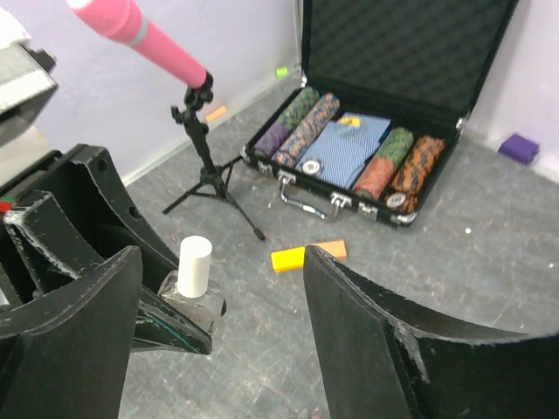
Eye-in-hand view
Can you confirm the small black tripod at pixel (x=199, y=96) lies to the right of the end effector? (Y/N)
N

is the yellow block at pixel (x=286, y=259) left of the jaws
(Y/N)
N

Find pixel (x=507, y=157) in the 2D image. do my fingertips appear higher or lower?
lower

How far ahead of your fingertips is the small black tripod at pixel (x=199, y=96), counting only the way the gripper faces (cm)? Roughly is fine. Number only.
35

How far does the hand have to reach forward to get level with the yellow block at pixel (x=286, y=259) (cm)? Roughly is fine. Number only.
21

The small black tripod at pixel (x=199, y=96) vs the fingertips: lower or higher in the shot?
higher

